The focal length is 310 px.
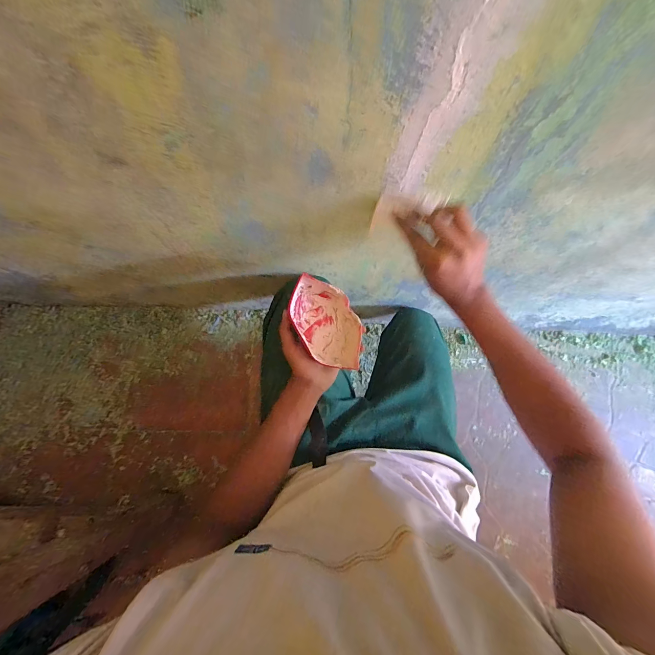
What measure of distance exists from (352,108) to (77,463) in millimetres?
895

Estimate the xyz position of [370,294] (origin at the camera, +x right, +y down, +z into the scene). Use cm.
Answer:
(9.4, -7.4, 68.5)

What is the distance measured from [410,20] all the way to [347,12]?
0.044m

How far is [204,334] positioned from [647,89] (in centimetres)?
81.0

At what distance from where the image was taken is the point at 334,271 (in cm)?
58.3

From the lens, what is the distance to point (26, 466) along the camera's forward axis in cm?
70.4

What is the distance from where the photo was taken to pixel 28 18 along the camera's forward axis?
0.677ft

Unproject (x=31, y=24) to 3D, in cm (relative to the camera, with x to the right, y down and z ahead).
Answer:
(-20.3, -20.8, 21.0)

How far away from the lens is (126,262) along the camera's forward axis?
53.8 cm

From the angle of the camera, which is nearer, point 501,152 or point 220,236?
point 501,152

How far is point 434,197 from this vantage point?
38.0 cm

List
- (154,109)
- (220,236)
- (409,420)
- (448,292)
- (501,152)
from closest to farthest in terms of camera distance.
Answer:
(154,109) → (501,152) → (448,292) → (220,236) → (409,420)

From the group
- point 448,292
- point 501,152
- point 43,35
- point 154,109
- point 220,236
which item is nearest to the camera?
point 43,35

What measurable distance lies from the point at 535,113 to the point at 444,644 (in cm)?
40.2

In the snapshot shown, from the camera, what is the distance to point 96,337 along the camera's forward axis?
0.774 metres

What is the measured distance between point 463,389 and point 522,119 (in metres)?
0.729

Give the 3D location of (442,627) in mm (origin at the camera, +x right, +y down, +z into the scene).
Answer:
(69, 180, 191)

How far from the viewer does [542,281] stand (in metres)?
0.608

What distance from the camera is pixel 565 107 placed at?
0.883 ft

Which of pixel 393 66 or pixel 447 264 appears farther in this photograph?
pixel 447 264

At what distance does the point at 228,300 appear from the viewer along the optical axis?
72.1cm

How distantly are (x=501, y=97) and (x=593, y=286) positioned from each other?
1.785 ft

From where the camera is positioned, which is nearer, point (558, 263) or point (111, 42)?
point (111, 42)
